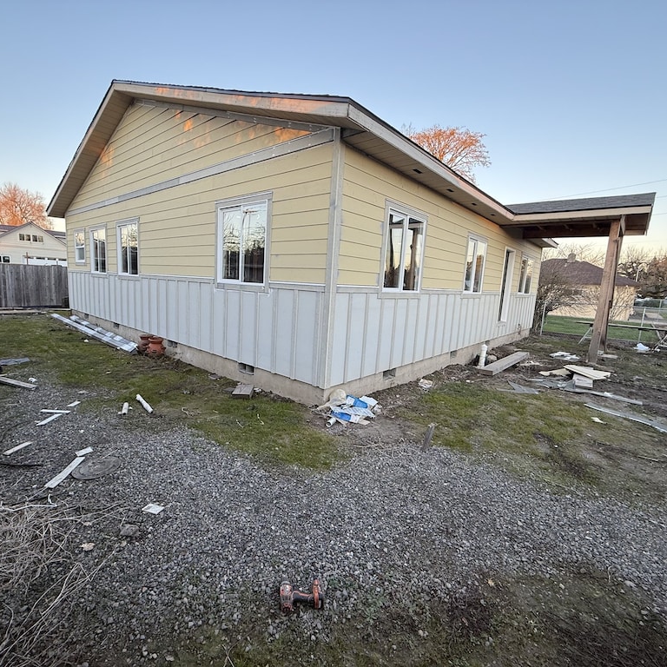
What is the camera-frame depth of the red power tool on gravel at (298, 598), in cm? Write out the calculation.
Edge pixels: (279, 595), (323, 596)
True size parallel to the image plane ≈ 24.1 cm
Size in the image = √((323 - 279)² + (596 - 595)²) = 44 px
Focal length ≈ 340 px
Depth = focal length · true size / size in the image = 340 · 24.1 / 44 = 186.2 cm
